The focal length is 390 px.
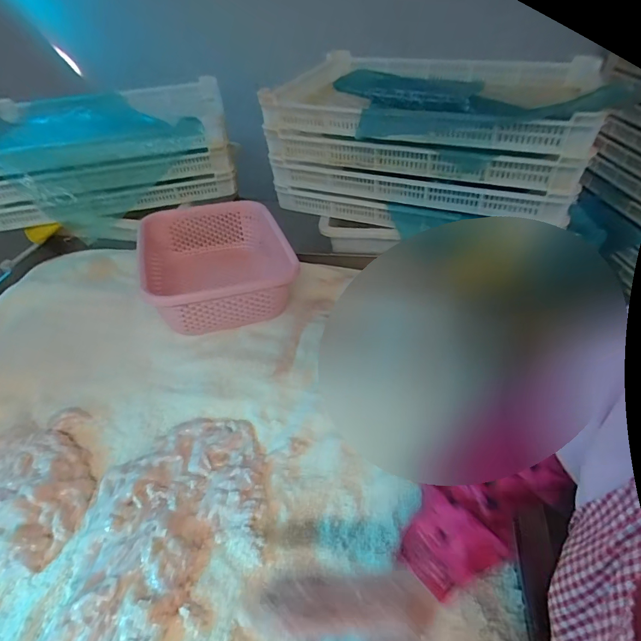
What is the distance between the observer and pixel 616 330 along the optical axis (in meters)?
1.408

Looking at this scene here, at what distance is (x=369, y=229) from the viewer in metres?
0.822

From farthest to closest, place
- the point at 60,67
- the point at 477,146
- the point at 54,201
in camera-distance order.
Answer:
1. the point at 60,67
2. the point at 54,201
3. the point at 477,146

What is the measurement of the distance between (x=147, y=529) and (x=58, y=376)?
313mm

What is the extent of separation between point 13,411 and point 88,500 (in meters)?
0.219

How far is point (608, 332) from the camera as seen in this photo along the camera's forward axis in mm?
1424

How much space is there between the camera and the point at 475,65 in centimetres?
82.2

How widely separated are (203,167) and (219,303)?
18.31 inches

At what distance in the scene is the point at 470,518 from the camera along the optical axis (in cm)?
34.7

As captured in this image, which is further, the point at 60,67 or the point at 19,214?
the point at 60,67

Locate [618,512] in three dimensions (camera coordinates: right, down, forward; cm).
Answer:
(19.9, 12.8, 26.0)

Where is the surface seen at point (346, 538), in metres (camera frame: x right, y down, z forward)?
(0.031, 0.261, 0.468)

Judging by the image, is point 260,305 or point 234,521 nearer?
point 234,521

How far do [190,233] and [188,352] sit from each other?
0.316 metres

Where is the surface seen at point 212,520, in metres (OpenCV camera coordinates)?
(-0.128, 0.237, 0.463)

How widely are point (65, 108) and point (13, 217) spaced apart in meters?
0.439

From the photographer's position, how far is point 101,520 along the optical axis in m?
0.447

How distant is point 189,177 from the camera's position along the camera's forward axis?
0.922 metres

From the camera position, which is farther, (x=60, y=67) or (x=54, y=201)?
(x=60, y=67)

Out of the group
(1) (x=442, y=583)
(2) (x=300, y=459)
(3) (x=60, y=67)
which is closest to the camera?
(1) (x=442, y=583)

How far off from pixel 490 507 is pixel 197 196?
89.7 centimetres

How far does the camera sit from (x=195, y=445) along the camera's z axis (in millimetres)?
537

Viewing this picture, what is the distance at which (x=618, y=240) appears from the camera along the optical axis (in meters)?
1.272
